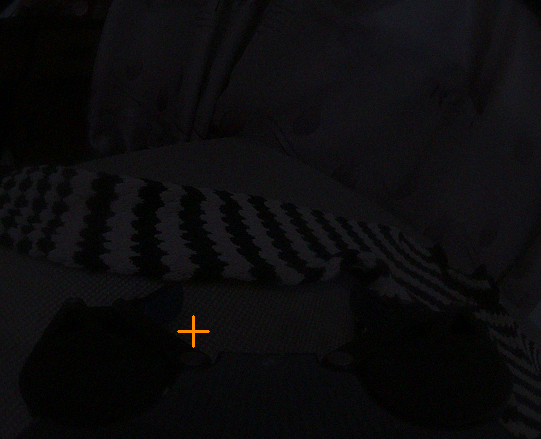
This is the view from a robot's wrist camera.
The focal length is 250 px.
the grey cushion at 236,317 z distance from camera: 15.9 centimetres
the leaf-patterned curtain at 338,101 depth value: 48.9 centimetres
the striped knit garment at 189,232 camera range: 20.1 centimetres
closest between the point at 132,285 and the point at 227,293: The point at 132,285
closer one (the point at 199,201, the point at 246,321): The point at 246,321
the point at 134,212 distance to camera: 19.3 centimetres
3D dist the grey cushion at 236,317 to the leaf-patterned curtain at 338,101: 50.0 centimetres
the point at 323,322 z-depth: 18.2 centimetres
